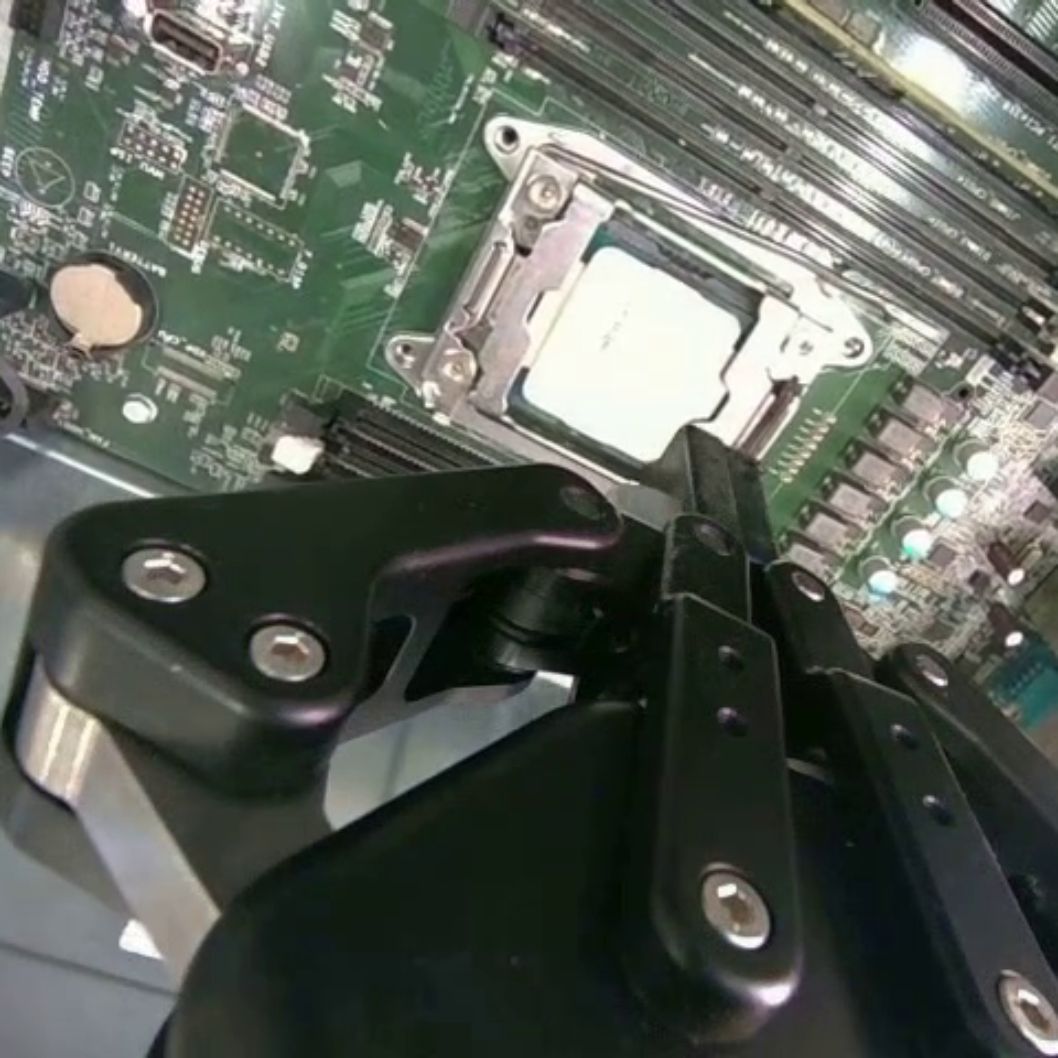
A grasp on the cpu seen at x=629, y=353 requires a jaw opening of about 4.5 cm.
The camera's distance to the cpu seen at x=629, y=353 comes out to 20.8 cm.
